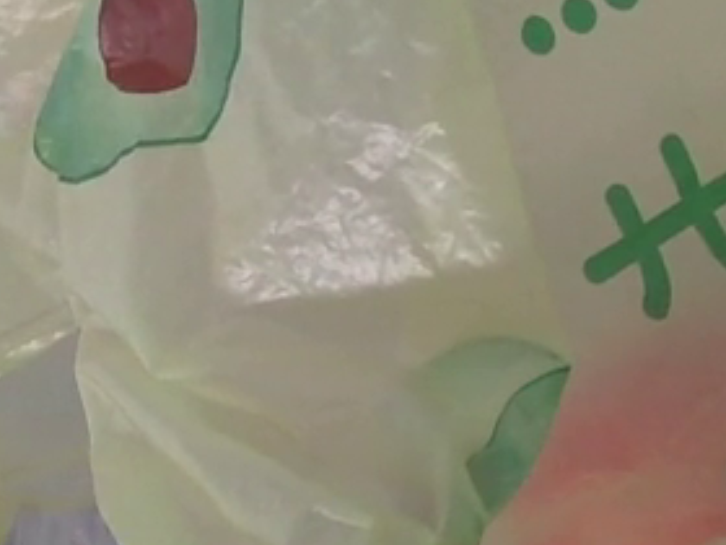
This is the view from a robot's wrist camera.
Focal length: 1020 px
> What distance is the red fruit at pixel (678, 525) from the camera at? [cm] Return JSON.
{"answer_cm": 21.9}
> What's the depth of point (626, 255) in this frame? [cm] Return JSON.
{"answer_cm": 22.9}
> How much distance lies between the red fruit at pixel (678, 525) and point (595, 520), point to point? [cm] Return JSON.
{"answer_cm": 2.0}
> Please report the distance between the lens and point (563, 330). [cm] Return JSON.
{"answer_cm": 23.4}
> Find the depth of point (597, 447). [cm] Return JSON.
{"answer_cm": 23.1}
